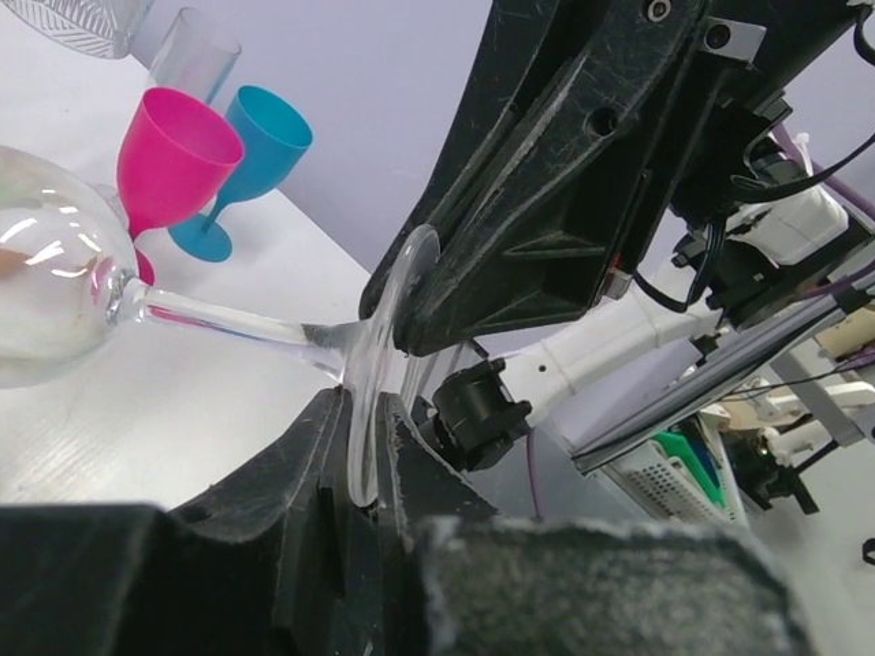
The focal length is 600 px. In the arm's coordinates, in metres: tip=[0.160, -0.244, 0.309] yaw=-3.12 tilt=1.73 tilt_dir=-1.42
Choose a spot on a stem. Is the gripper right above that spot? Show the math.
Stem: at (309, 342)
Where the gripper would land: (365, 400)
Error right in the image ≈ -0.019 m
Error up in the image ≈ 0.005 m
Image right, in the arm's axes = (cos(yaw), sin(yaw)) = (cos(-3.12), sin(-3.12)) = (-1.000, -0.022)
Image up, in the arm's axes = (-sin(yaw), cos(yaw)) = (0.022, -1.000)
Move = error right × image right + error up × image up = -0.019 × (-1.000, -0.022) + 0.005 × (0.022, -1.000) = (0.019, -0.005) m
Target = tip + move = (0.160, -0.244) + (0.019, -0.005) = (0.179, -0.249) m
Distance to move = √(0.019² + (-0.005)²) = 0.01965 m
Lined up (within 0.02 m)? 0.01965 < 0.02, so yes
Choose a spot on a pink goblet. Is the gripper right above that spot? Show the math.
Pink goblet: at (181, 153)
Where the gripper would land: (365, 400)
Error right in the image ≈ -0.078 m
Error up in the image ≈ 0.305 m
Image right, in the arm's axes = (cos(yaw), sin(yaw)) = (cos(-3.12), sin(-3.12)) = (-1.000, -0.022)
Image up, in the arm's axes = (-sin(yaw), cos(yaw)) = (0.022, -1.000)
Move = error right × image right + error up × image up = -0.078 × (-1.000, -0.022) + 0.305 × (0.022, -1.000) = (0.085, -0.303) m
Target = tip + move = (0.160, -0.244) + (0.085, -0.303) = (0.245, -0.547) m
Distance to move = √(0.085² + (-0.303)²) = 0.315 m
Lined up (within 0.02 m)? 0.315 ≥ 0.02, so no
